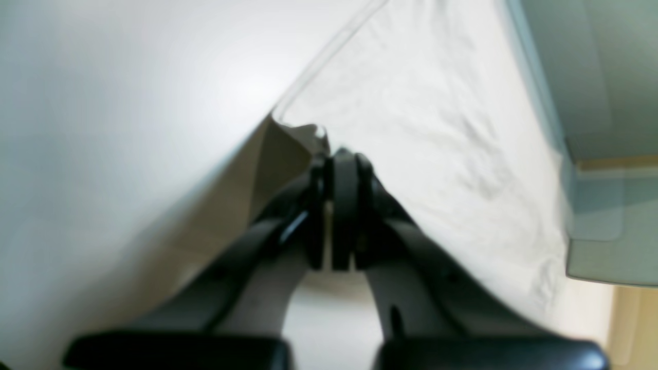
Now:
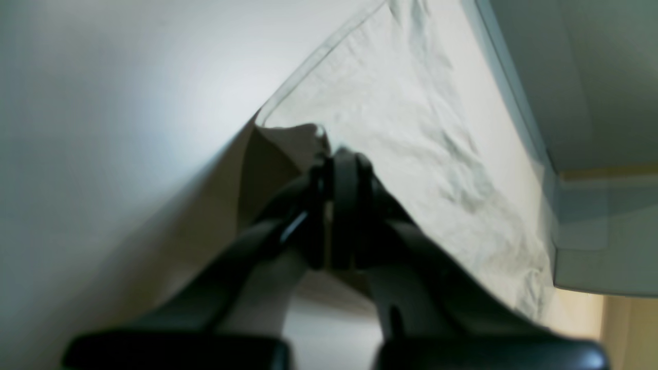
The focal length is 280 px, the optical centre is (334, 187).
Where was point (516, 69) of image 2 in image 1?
[535, 53]
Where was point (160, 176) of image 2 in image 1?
[174, 170]
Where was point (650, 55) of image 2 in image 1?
out of view
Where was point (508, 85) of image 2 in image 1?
[527, 70]
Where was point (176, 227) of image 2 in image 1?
[192, 222]
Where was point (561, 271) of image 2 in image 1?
[574, 261]
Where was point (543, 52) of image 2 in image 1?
[565, 34]
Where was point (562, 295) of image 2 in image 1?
[575, 284]
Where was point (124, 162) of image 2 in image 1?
[138, 156]
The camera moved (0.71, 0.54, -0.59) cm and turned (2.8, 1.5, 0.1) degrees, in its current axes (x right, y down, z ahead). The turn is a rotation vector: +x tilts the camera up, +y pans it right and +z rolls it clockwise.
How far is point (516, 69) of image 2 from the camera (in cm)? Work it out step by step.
Match in image 1: (535, 53)
Lens distortion: small
With the camera's turn undone = (535, 53) rotated by (-2.8, -1.5, -0.1) degrees = (520, 71)
Parallax in x = 520 - 516 = 4 px, too small to triangulate
Estimated depth ≈ 63.6 cm
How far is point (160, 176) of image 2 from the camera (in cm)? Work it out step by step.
Match in image 1: (174, 170)
Lens distortion: small
With the camera's turn undone = (174, 170) rotated by (-2.8, -1.5, -0.1) degrees = (164, 184)
Parallax in y = 184 - 176 = 8 px, too small to triangulate
Estimated depth ≈ 18.3 cm
